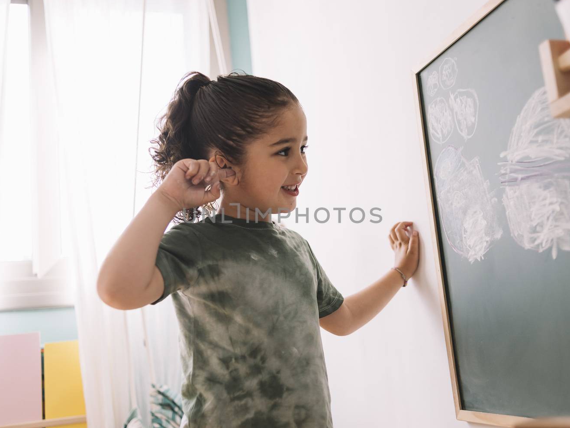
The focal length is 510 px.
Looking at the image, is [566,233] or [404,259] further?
[404,259]

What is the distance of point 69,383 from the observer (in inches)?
63.0

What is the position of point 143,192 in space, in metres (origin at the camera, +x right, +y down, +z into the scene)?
(-0.47, -0.07, 1.70)

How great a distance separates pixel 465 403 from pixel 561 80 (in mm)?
538

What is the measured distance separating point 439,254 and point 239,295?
1.05 feet

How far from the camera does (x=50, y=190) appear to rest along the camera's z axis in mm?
1775

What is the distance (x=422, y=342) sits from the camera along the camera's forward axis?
890mm

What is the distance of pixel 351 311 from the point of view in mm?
974

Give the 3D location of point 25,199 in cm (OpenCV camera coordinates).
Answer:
(-90, -5, 177)

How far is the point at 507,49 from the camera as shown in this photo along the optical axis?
2.04 ft

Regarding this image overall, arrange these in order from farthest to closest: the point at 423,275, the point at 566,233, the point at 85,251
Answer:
1. the point at 85,251
2. the point at 423,275
3. the point at 566,233

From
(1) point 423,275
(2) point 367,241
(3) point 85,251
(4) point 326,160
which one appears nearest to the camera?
(1) point 423,275

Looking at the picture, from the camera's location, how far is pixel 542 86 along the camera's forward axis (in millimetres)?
567

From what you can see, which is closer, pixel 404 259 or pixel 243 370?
pixel 243 370

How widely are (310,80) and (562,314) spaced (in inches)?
38.2

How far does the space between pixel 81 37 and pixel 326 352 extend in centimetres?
127

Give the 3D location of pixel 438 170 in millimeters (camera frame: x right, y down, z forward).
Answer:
(239, -67, 801)

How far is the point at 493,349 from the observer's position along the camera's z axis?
70 centimetres

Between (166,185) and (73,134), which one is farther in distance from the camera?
(73,134)

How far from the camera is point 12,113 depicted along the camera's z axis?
5.84 ft

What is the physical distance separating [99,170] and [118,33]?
48 centimetres

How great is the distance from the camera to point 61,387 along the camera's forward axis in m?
1.59

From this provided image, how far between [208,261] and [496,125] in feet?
1.44
